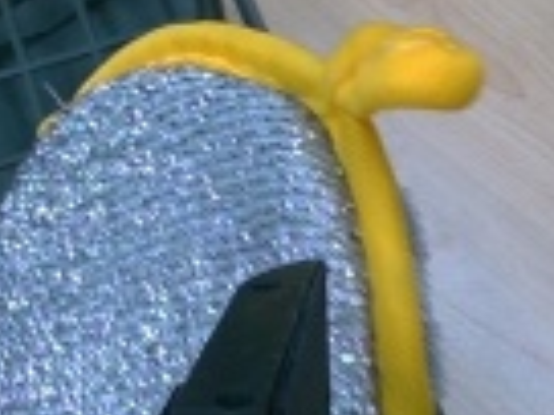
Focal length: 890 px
Question: Which is the closer of the two, the scrubber located at (148, 262) or point (336, 335)?
A: point (336, 335)
B: the scrubber located at (148, 262)
Answer: A

Question: Would you say point (364, 156) or point (376, 364) is farther from the camera?
A: point (364, 156)
B: point (376, 364)
Answer: A

Question: Could you work out the distance between point (336, 335) and the scrubber located at (148, 262)?
A: 5.1 centimetres
B: 2.4 centimetres
C: 1.1 centimetres
Answer: A

Question: What depth does the camera see point (144, 83) at?
A: 8.4 centimetres
B: 30.4 centimetres
C: 58.1 centimetres
D: 16.0 centimetres
Answer: D

